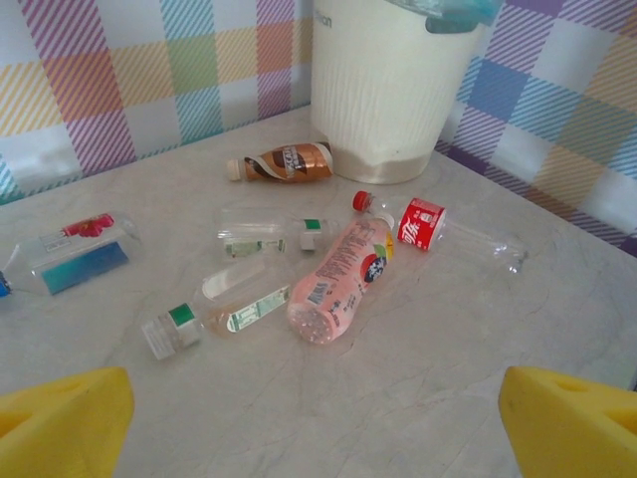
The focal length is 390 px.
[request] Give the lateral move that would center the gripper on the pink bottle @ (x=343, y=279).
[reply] Right: 3.3 cm.
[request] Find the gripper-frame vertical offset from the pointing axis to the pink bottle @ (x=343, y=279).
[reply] Down: 14.8 cm.
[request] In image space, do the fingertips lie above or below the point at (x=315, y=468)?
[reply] Above.
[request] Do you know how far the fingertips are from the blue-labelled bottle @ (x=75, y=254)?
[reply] 43.3 cm.
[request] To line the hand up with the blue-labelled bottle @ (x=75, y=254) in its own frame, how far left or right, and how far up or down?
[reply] Left: 26.6 cm; down: 13.2 cm.
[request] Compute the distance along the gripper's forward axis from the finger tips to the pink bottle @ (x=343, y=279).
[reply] 28.9 cm.
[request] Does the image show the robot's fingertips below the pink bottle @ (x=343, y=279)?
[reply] Yes.
